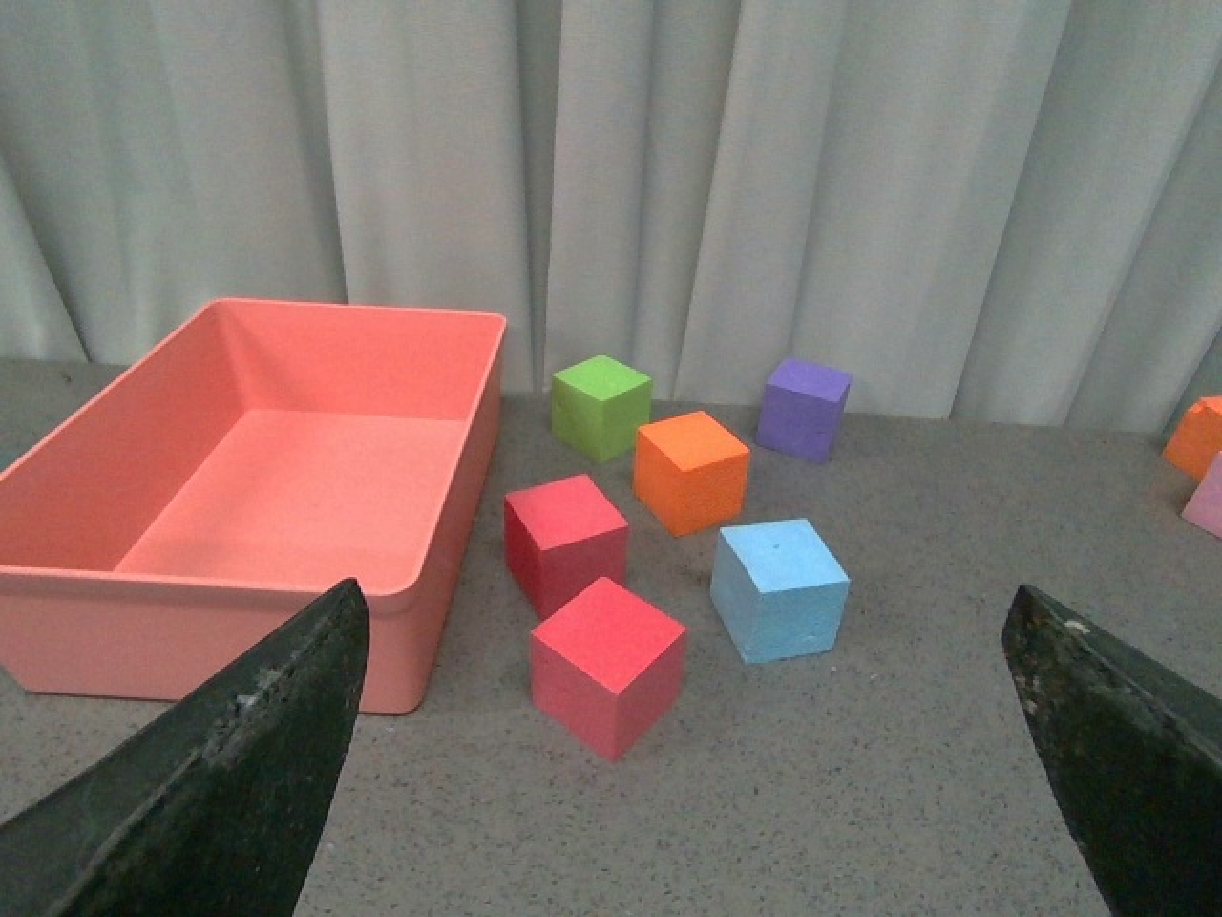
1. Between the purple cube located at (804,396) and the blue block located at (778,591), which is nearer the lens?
the blue block
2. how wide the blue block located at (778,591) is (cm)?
8.7 cm
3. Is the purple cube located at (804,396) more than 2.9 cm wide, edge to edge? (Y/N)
Y
